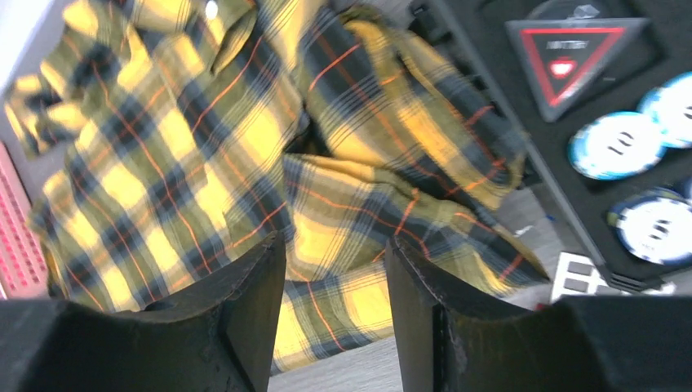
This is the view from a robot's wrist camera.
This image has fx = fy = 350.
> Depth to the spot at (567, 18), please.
It's about 8.5 inches away.
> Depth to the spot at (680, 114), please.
It's about 8.0 inches away.
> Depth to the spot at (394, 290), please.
It's about 4.8 inches away.
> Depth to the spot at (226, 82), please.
It's about 14.6 inches away.
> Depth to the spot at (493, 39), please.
It's about 9.1 inches away.
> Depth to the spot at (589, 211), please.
It's about 8.8 inches away.
